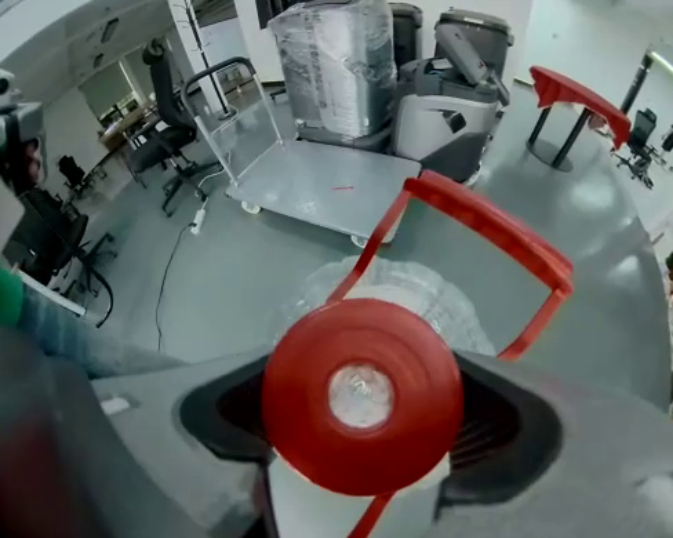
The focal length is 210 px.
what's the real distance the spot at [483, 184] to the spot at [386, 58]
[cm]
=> 107.8 centimeters.
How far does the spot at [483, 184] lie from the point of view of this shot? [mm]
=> 1189 millimeters.
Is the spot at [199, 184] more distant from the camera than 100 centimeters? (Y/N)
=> Y.
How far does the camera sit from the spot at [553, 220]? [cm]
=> 96.3 centimeters.
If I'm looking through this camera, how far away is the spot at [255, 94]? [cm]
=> 279.0 centimeters.
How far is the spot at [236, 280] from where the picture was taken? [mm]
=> 1148 millimeters.
